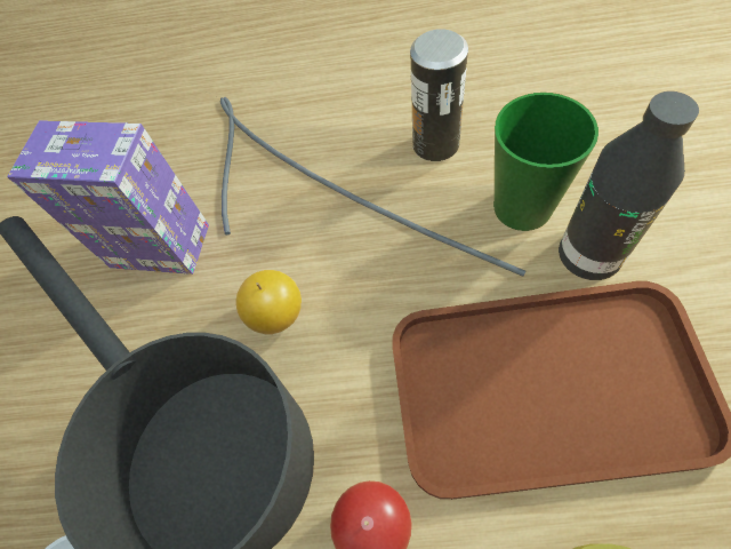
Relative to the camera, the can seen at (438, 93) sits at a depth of 48.0 centimetres.
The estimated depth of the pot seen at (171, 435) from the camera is 45.2 centimetres.
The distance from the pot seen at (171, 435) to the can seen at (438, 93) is 39.8 centimetres.
